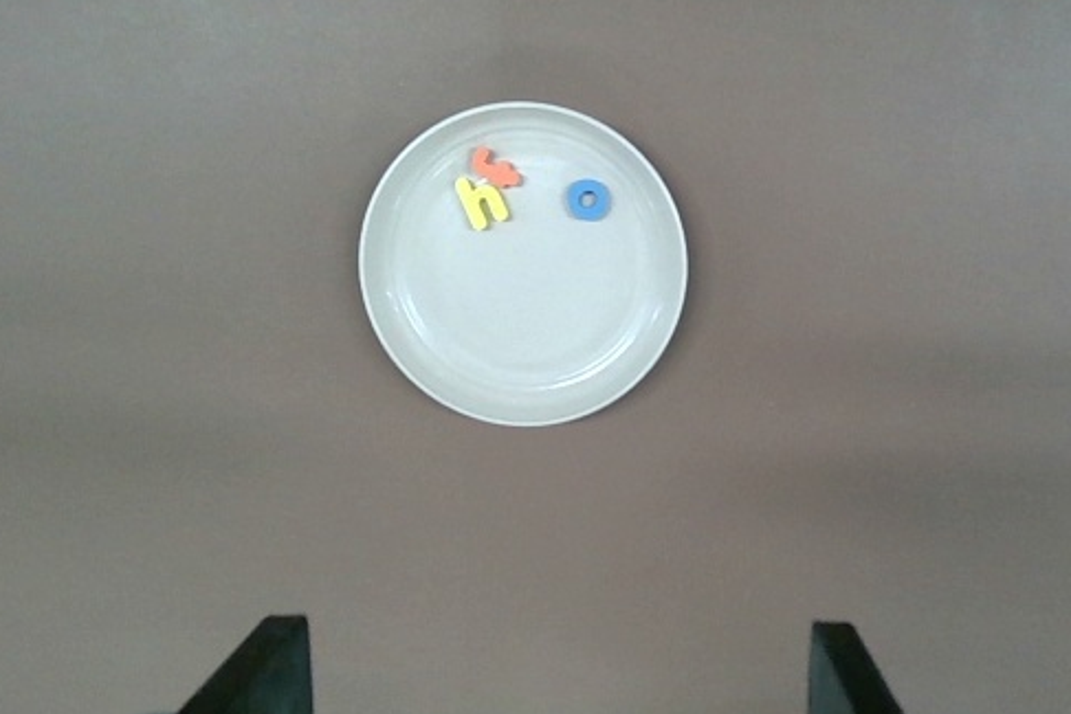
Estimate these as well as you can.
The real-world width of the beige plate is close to 200 millimetres.
